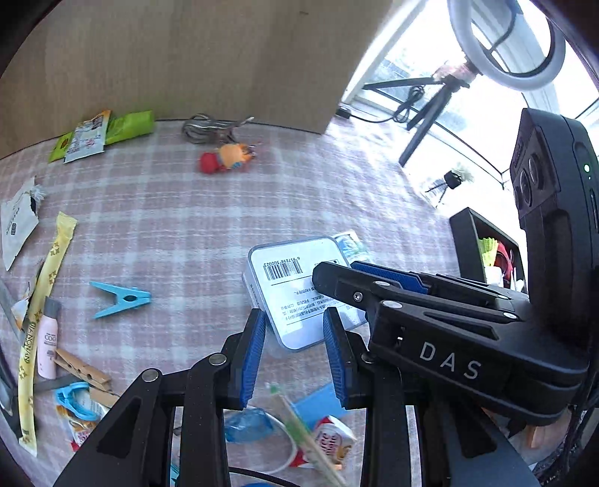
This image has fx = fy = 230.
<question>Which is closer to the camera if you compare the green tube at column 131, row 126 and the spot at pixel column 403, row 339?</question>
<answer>spot at pixel column 403, row 339</answer>
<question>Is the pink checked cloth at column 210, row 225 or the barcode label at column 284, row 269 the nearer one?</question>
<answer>barcode label</answer>
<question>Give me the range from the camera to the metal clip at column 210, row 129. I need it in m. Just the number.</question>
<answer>0.181</answer>
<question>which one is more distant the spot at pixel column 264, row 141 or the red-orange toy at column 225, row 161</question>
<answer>spot at pixel column 264, row 141</answer>
